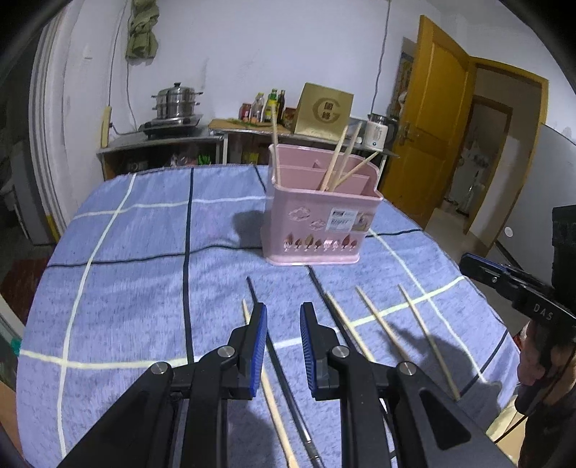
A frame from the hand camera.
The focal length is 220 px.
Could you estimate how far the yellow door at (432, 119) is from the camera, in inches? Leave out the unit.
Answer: 46.4
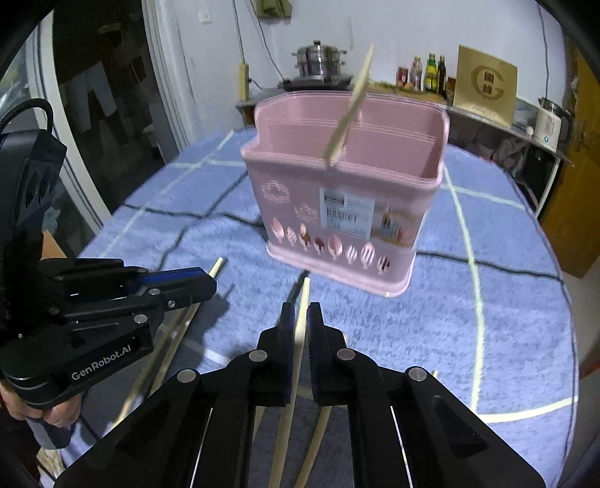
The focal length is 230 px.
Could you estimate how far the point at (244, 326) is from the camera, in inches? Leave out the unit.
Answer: 7.2
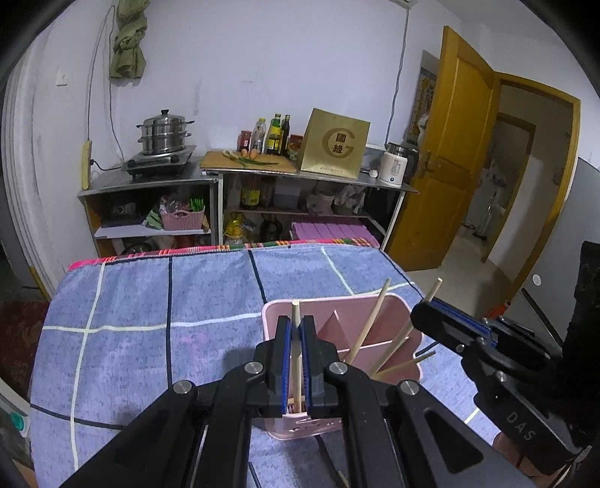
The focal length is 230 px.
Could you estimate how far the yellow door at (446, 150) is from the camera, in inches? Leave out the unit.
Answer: 45.8
